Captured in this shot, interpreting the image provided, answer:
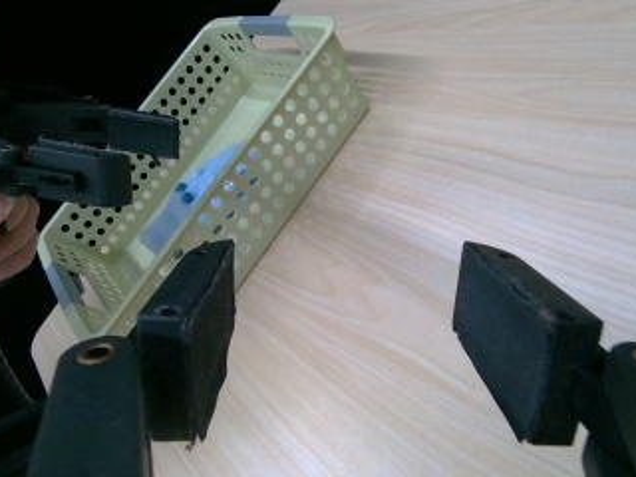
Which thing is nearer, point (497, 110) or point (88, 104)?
point (88, 104)

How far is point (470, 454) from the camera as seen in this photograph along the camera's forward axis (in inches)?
8.38

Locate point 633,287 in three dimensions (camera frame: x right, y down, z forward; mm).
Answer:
(151, 23, 211)

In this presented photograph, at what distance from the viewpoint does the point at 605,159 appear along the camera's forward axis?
0.247m

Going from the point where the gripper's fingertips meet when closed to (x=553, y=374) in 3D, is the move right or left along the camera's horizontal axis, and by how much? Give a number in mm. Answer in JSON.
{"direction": "right", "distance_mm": 33}

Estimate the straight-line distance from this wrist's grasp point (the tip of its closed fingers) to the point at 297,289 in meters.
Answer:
0.212

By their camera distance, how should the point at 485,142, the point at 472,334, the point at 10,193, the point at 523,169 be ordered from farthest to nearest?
the point at 485,142 > the point at 523,169 > the point at 10,193 > the point at 472,334

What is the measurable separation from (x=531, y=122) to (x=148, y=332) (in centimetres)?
28.6

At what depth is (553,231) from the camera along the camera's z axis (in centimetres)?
24.3

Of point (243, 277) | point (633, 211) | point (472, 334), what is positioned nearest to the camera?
point (472, 334)

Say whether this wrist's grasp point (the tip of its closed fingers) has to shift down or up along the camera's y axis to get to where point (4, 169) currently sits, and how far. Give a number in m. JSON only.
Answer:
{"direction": "up", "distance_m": 0.036}

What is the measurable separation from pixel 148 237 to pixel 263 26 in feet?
0.721

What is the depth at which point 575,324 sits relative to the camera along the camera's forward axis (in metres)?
0.067

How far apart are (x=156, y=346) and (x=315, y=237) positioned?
0.271 m

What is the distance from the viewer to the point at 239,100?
1.638ft

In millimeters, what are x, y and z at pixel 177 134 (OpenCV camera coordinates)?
(-79, -59, 240)

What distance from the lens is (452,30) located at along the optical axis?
0.367 m

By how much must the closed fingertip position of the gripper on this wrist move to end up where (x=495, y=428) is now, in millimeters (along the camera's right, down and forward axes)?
(82, 84, 100)

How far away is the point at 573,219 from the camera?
240 mm

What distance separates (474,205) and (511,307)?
0.210 m

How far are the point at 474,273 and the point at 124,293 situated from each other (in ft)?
1.289

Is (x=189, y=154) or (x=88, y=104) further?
(x=189, y=154)

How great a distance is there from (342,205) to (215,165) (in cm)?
15.6

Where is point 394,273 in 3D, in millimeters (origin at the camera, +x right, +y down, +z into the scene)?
(50, 23, 284)

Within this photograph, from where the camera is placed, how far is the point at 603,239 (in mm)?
228

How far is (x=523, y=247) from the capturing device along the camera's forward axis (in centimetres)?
24.7

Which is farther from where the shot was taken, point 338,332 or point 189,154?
point 189,154
